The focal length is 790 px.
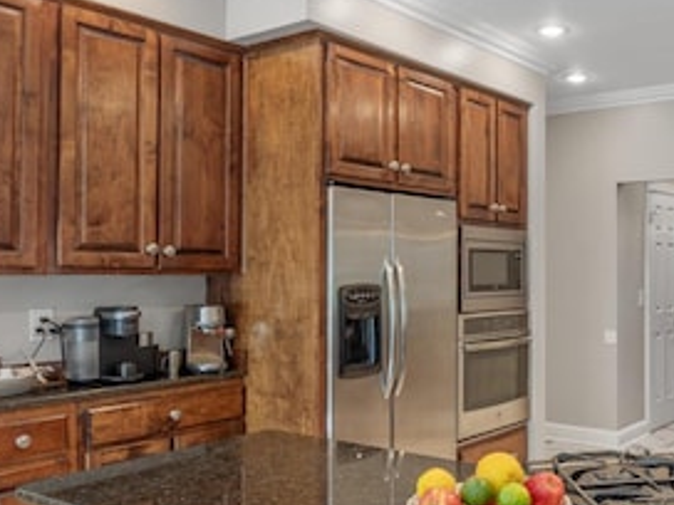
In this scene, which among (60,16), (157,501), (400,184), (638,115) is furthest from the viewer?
(638,115)

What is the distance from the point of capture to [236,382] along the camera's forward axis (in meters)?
3.70

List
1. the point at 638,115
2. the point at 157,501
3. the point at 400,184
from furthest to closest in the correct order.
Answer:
the point at 638,115
the point at 400,184
the point at 157,501

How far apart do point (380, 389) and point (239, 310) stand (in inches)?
29.3

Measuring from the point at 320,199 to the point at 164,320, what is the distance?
991mm

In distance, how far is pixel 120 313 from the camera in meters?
3.53

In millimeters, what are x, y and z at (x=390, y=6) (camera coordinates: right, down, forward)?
(269, -1163, 3815)

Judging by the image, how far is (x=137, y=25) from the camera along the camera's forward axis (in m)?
3.51

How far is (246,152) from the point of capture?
3817 millimetres

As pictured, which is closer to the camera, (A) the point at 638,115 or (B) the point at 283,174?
(B) the point at 283,174

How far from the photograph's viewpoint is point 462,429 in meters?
4.15

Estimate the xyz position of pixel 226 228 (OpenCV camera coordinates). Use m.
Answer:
(-0.46, -0.10, 3.76)

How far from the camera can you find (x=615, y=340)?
5.70 meters

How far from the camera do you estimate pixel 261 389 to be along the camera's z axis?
369cm

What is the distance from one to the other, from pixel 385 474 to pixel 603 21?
3044 mm

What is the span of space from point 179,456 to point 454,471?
27.9 inches

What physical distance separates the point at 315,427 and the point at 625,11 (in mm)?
2551

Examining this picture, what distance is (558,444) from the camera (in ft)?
19.4

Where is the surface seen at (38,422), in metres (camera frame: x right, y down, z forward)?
(-1.02, 0.61, 3.13)

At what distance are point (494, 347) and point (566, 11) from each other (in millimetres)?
1847

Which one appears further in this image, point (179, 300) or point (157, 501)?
point (179, 300)

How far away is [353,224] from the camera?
11.7 feet

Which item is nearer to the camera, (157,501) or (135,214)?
(157,501)
